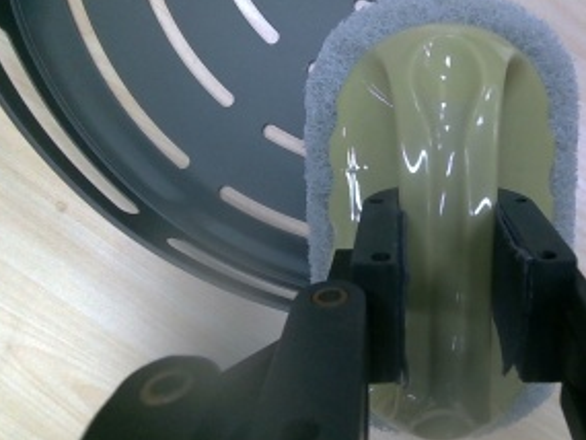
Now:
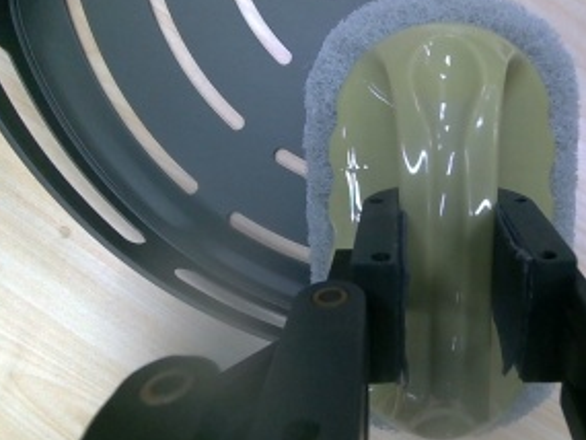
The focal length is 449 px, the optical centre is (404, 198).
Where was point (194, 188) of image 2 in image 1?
[186, 163]
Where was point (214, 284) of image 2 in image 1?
[206, 255]
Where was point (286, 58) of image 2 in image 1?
[274, 38]
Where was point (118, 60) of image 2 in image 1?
[112, 41]
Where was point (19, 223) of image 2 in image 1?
[17, 198]
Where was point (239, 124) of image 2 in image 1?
[229, 101]
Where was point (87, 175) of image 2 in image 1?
[83, 150]
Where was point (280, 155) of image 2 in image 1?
[268, 130]
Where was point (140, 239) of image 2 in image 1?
[134, 210]
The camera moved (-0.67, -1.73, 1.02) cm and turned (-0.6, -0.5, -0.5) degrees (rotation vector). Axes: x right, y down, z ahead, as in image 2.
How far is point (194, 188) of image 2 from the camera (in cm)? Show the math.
Same point in image 1: (186, 163)
Lens distortion: small
Without the rotation = (186, 163) rotated by (0.6, 0.5, 0.5) degrees = (191, 157)
Disparity in y = 157 - 188 = -31 px
Pixels from centre = 157 - 198 = -41 px
Depth = (focal length · move down - pixels from centre · move ahead) / disparity = (449 · (-1.73) - (-41) · 1.02) / (-31) = (-776.77 - (-41.82)) / (-31) = -734.95 / (-31) = 23.7 cm
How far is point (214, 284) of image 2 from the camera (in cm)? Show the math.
Same point in image 1: (206, 255)
Lens distortion: small
Without the rotation = (206, 255) rotated by (0.6, 0.5, 0.5) degrees = (210, 248)
Disparity in y = 248 - 284 = -36 px
Pixels from centre = 248 - 198 = 50 px
Depth = (focal length · move down - pixels from centre · move ahead) / disparity = (449 · (-1.73) - 50 · 1.02) / (-36) = (-776.77 - 51) / (-36) = -827.77 / (-36) = 23.0 cm
